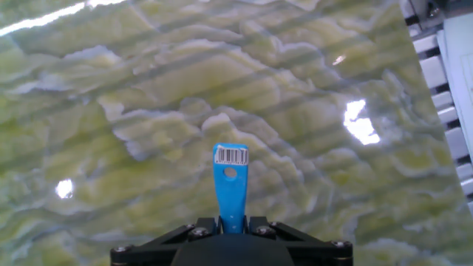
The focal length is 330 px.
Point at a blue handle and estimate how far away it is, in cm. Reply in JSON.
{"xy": [230, 154], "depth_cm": 15.6}
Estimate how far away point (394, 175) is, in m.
0.358
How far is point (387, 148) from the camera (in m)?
0.358
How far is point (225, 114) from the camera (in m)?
0.359
